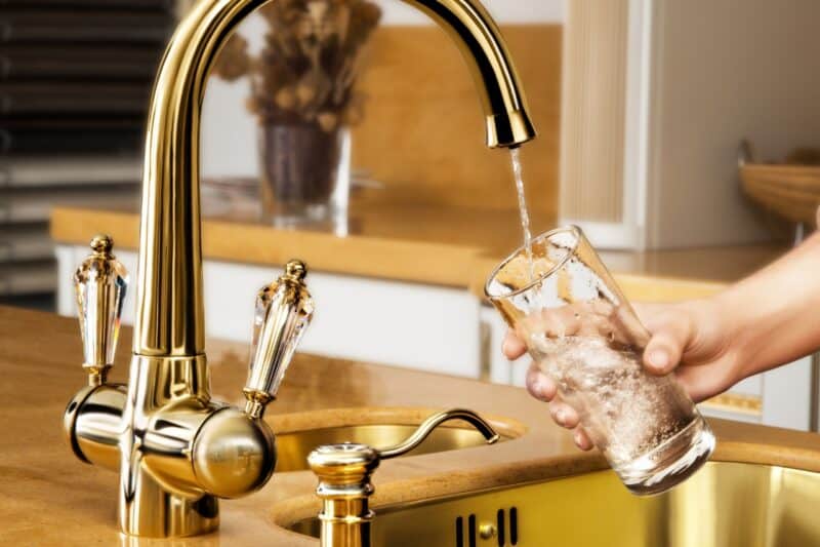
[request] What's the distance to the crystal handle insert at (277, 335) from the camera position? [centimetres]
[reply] It's about 107.8cm away.
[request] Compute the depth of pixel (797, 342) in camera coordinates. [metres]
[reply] The depth is 1.436m.
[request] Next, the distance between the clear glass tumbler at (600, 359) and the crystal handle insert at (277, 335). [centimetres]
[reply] About 18.2cm, straight-line.
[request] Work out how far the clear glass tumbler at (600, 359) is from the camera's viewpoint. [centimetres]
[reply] Roughly 116.9cm from the viewpoint.
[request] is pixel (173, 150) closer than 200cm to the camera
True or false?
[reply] true
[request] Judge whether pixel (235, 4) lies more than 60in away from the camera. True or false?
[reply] false
